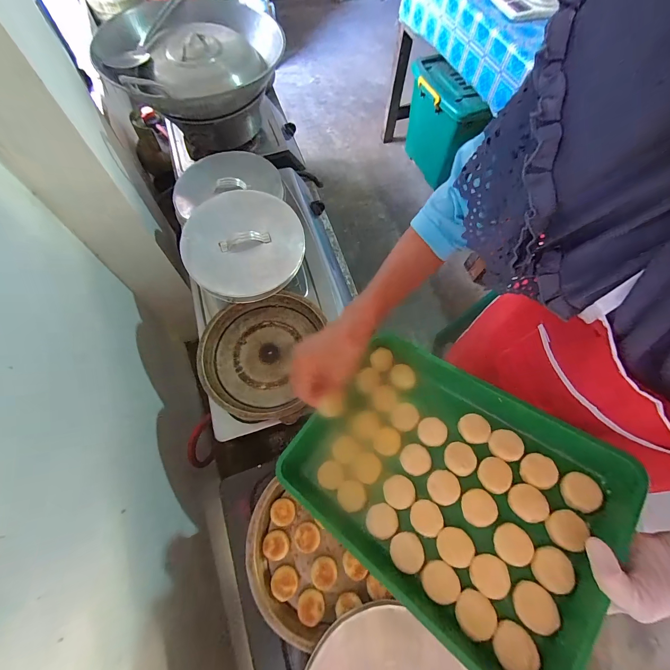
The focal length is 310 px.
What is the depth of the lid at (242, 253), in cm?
65.7
